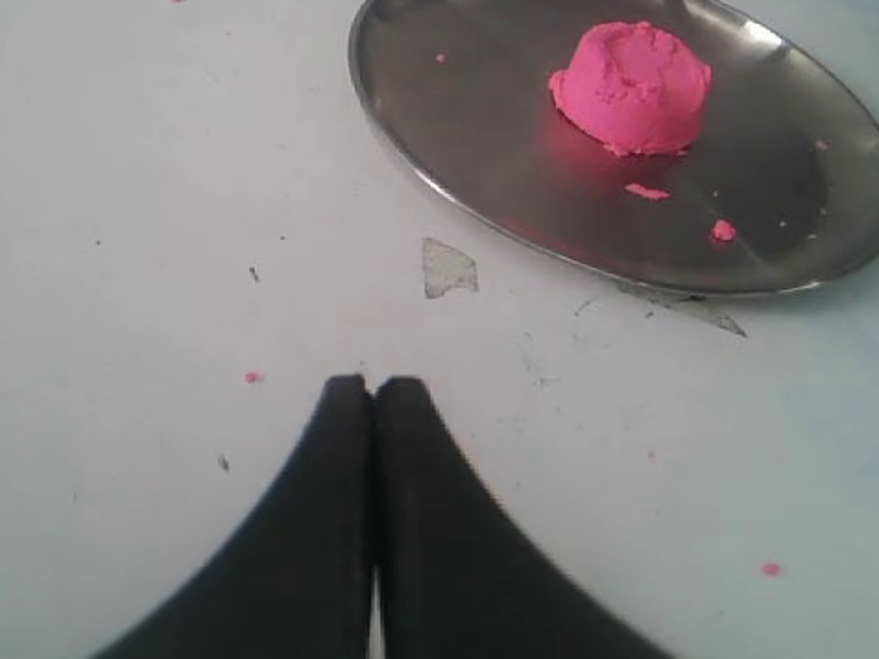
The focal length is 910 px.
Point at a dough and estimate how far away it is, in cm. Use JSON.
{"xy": [628, 83], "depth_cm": 41.0}
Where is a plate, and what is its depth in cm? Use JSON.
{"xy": [420, 104], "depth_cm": 41.3}
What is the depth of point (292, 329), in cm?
31.0
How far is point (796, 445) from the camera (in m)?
0.310
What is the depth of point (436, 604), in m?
0.068
